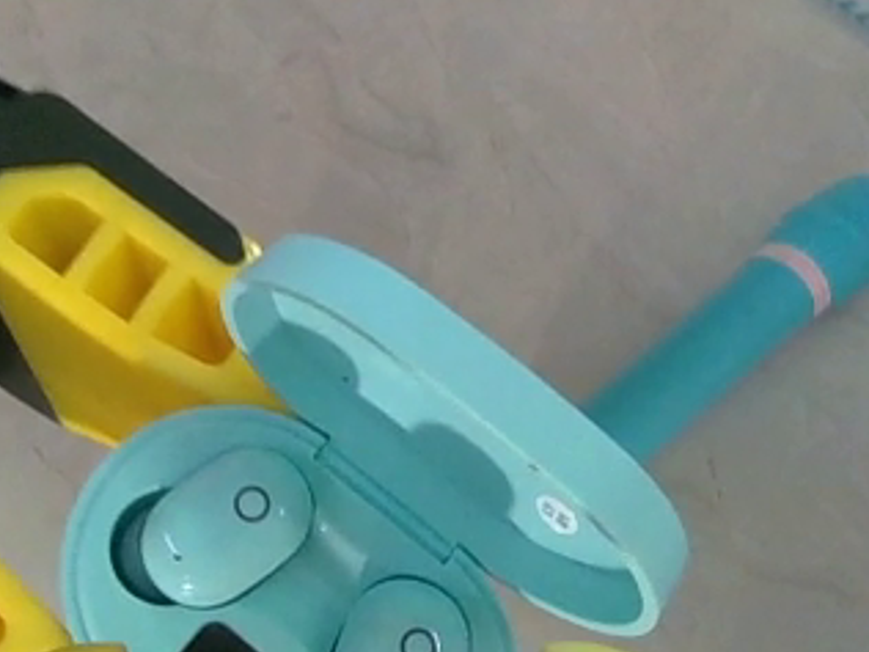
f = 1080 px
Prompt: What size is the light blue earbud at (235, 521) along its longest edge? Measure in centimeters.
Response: About 2.1 cm.

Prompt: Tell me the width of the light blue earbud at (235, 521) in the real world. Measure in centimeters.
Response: I'd say 1.4 cm.

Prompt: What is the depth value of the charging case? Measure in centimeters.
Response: Somewhere near 13.2 cm.

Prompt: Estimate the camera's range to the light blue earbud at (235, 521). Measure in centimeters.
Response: Maybe 12.5 cm.

